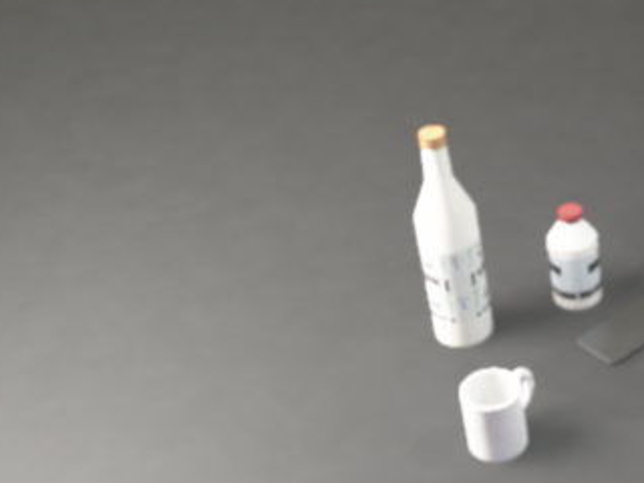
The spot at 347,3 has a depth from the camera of 2.60 m.
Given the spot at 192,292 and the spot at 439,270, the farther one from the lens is the spot at 192,292.
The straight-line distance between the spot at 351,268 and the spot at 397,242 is 0.09 m.
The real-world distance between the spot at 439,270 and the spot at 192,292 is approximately 0.45 m.
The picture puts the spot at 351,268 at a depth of 1.75 m.
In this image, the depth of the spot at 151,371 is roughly 1.64 m.
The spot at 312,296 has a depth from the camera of 1.71 m.
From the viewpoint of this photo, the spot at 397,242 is 1.78 m away.
